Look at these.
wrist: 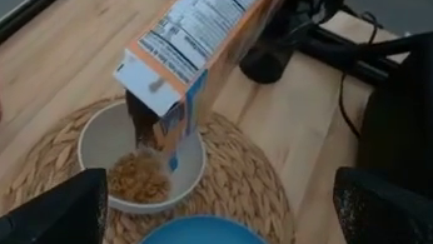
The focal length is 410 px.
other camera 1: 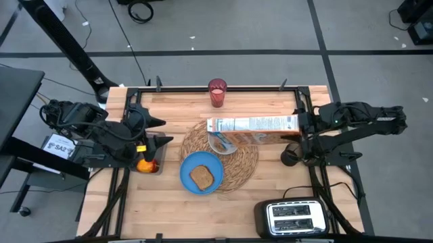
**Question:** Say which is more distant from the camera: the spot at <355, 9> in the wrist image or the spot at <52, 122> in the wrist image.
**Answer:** spot at <355, 9> in the wrist image

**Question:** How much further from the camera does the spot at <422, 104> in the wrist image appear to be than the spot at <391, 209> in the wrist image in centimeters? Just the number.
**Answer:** 45.1

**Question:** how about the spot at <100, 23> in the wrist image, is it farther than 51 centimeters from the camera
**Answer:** yes

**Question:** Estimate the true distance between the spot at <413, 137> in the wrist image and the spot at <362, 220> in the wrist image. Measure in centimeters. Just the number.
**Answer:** 47.4

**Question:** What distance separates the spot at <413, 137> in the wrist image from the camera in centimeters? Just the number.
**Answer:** 51.9

